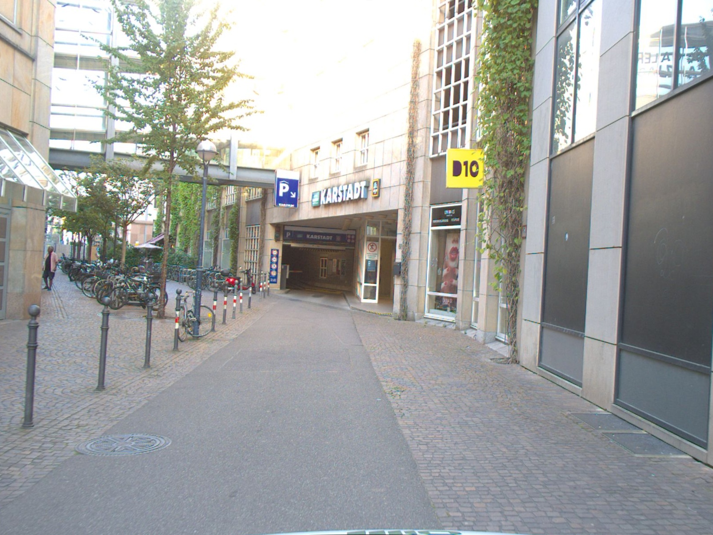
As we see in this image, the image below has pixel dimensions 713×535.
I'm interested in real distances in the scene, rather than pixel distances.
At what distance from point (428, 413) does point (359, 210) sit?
18023mm

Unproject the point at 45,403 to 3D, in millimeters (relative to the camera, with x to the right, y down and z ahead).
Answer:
(-3290, 1366, 7665)

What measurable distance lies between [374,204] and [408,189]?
2.74 metres

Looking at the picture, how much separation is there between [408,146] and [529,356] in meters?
11.6

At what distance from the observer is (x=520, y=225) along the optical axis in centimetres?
1235

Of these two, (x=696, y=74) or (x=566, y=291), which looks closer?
(x=696, y=74)

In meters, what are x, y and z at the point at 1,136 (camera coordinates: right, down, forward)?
(-7.23, -2.54, 14.72)

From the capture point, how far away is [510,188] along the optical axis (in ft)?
40.8

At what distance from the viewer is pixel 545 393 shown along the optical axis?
8.93 meters

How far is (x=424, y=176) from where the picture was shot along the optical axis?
21.2 m

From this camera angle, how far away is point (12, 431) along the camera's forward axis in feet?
21.2

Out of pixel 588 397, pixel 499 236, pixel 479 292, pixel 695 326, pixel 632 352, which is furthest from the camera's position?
pixel 479 292

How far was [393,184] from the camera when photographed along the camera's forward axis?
906 inches

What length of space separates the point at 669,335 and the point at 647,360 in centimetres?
59

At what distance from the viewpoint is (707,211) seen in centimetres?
608

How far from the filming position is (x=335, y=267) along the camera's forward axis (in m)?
40.6

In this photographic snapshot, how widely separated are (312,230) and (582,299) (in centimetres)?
2698

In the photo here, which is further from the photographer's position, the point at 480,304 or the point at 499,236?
the point at 480,304

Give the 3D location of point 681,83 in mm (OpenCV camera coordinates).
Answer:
(3027, -1635, 6651)

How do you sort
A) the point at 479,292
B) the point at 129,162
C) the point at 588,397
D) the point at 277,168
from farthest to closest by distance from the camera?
the point at 277,168, the point at 129,162, the point at 479,292, the point at 588,397

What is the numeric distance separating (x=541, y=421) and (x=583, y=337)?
2.17 m

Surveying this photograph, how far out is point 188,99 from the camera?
20.0m

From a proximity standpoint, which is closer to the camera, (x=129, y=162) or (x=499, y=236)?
(x=499, y=236)
